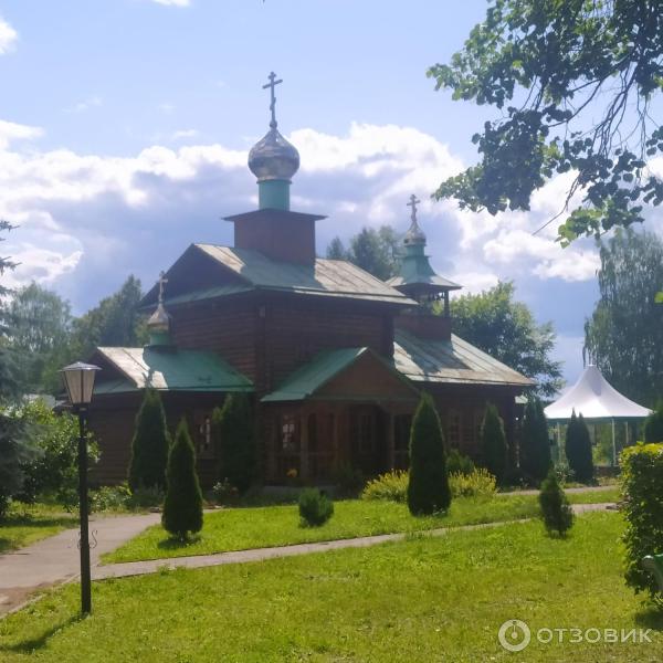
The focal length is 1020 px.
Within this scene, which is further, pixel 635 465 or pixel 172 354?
pixel 172 354

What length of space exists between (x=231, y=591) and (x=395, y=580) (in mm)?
1850

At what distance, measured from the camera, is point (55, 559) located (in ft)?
47.7

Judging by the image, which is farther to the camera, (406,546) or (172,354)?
(172,354)

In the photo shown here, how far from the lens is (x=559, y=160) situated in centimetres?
908

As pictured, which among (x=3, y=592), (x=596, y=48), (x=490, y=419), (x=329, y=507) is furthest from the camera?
(x=490, y=419)

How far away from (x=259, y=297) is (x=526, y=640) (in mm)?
18794

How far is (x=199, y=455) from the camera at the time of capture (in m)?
26.4

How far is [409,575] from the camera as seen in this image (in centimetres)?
1197

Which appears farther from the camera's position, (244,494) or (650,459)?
(244,494)

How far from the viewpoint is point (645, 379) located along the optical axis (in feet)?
161

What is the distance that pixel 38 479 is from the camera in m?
21.4

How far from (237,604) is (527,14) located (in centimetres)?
637

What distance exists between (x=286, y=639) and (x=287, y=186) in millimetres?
23372

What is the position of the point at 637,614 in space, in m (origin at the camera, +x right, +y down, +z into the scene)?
(2.75, 2.55, 9.17)

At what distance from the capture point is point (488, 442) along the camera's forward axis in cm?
2998

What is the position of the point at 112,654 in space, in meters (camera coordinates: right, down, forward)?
(-1.86, 2.73, 8.61)

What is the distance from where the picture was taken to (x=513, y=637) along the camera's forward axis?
28.2 ft

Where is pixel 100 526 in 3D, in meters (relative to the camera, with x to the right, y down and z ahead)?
(-4.31, 3.63, 18.94)

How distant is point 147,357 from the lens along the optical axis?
89.5 feet

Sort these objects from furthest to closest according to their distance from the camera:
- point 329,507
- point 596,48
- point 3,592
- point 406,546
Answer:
point 329,507
point 406,546
point 3,592
point 596,48

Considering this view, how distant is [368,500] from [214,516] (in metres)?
4.03

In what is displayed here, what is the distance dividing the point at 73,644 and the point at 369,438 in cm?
1966
